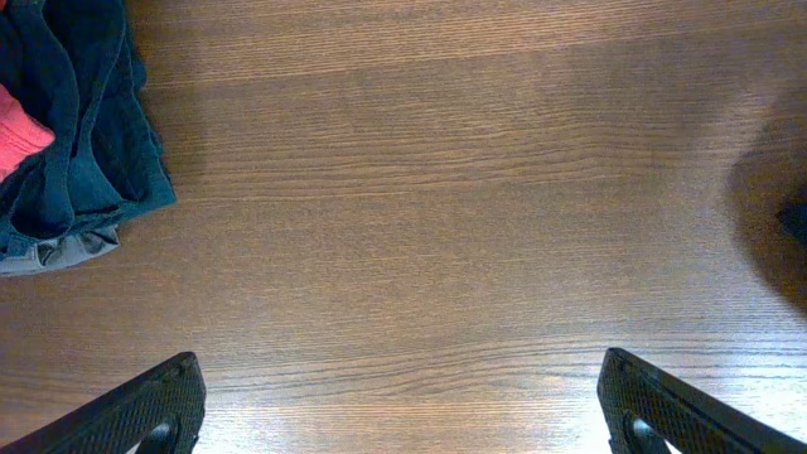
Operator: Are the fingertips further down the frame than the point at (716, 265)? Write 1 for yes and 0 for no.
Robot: 1
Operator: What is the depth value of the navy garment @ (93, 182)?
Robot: 294 mm
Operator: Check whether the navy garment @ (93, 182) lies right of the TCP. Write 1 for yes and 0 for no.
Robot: 0
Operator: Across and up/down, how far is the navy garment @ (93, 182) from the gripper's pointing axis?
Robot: left: 225 mm, down: 27 mm
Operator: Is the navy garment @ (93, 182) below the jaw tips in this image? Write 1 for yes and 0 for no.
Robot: 0
